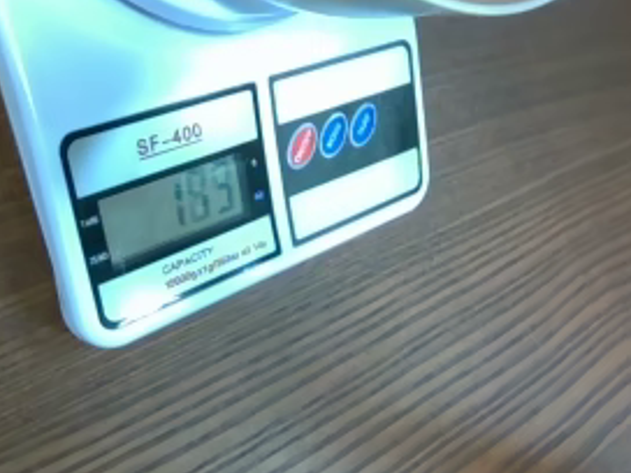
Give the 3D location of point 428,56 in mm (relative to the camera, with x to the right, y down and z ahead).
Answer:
(43, -72, 314)

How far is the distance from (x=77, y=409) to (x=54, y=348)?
20mm

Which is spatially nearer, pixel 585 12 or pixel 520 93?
pixel 520 93

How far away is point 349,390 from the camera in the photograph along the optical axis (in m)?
0.29

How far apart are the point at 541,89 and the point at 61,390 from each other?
0.859 ft

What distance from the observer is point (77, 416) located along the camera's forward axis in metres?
0.21

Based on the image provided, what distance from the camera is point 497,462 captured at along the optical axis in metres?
0.35

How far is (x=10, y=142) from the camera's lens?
7.70 inches

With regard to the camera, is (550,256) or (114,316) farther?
(550,256)

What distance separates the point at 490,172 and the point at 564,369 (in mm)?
111

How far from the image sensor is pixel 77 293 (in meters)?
0.19

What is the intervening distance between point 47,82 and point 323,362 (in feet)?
0.48

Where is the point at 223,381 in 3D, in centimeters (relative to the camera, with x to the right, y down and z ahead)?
(-3.1, 4.8, 24.7)

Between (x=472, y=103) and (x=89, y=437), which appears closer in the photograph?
(x=89, y=437)

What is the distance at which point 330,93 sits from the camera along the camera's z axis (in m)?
0.25

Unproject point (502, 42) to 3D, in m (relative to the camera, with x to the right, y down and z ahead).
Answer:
(0.079, -0.084, 0.347)

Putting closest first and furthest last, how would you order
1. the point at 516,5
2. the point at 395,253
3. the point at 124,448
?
the point at 516,5
the point at 124,448
the point at 395,253

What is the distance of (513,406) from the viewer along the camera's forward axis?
36.0 cm

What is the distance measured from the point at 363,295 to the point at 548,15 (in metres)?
0.17

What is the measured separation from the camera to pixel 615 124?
16.28 inches

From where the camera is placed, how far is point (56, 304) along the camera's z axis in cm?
20.5

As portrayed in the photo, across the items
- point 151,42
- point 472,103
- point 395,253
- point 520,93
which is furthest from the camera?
point 520,93

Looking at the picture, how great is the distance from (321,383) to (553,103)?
0.19 meters
